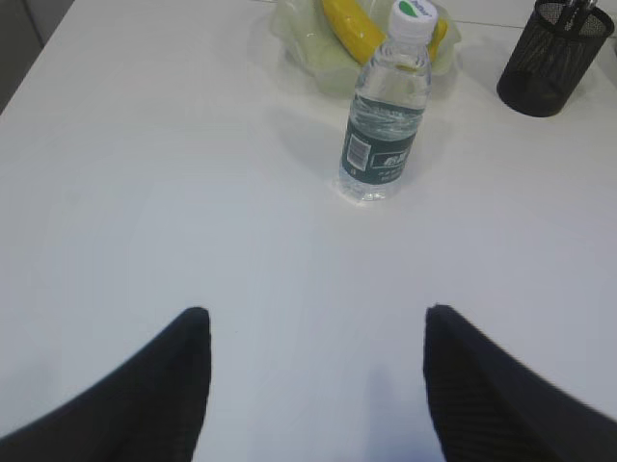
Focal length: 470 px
Q1. Camera view: the bottle seen at <392, 86> left or right of the gripper?
A1. right

Q2. Which one, up or down in the camera frame, makes the tool point straight at the bottle seen at <392, 86>?
A2. up

Q3. remaining TCP advance to the bottle seen at <392, 86>? [inches] Round it. Number only.
A3. 10

